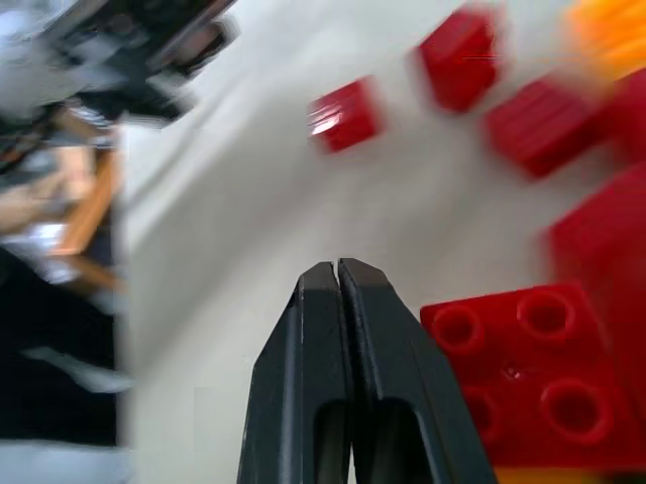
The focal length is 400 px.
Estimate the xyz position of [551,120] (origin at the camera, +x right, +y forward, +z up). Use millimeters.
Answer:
(78, 131, 40)

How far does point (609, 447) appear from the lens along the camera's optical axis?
0.226 ft

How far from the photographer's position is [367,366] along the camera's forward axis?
2.46 inches

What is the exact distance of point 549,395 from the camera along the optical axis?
74 millimetres

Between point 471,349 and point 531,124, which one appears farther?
point 531,124

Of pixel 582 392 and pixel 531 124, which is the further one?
pixel 531 124

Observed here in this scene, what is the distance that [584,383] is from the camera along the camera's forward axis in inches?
2.89

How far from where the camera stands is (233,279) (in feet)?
0.635

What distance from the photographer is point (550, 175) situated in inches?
5.48

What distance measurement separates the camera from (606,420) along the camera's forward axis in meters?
0.070

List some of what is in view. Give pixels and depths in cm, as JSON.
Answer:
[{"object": "red brick", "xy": [525, 377], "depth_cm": 7.9}]

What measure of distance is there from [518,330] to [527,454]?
0.076 ft

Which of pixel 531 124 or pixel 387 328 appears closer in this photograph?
pixel 387 328

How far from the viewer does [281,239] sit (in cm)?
19.1

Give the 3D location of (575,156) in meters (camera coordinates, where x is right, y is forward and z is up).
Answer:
(0.089, 0.135, 0.029)

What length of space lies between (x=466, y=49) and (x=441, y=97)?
22 mm

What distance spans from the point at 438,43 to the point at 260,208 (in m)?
0.113

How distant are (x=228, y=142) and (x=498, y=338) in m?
0.220
